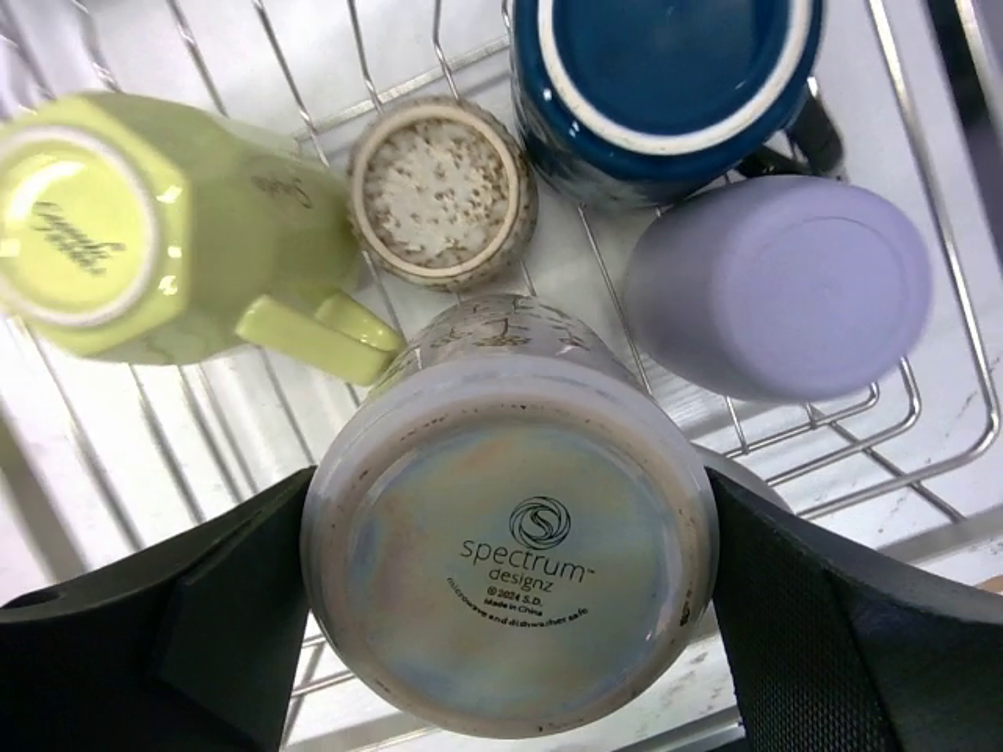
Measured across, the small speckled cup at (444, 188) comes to 6.3 centimeters.
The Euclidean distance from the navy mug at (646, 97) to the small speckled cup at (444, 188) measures 7.9 centimeters.
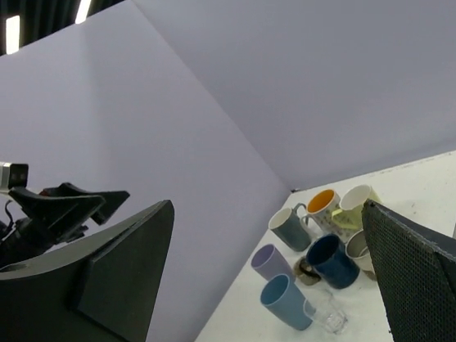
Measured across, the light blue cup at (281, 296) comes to 6.7 centimeters.
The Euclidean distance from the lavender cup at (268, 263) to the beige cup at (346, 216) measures 22.0 centimeters.
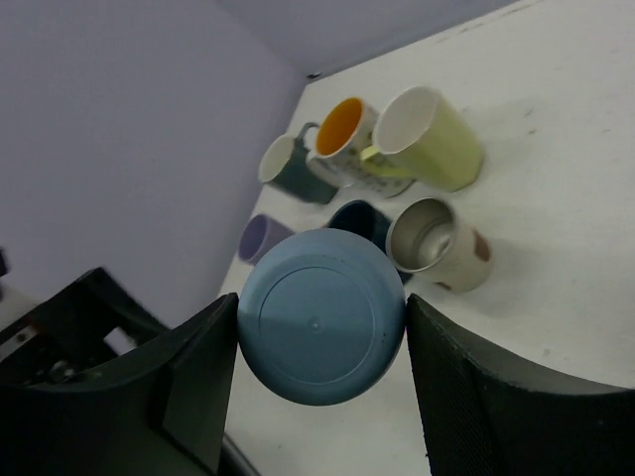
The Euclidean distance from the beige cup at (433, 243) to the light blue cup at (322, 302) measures 32.6 centimeters.
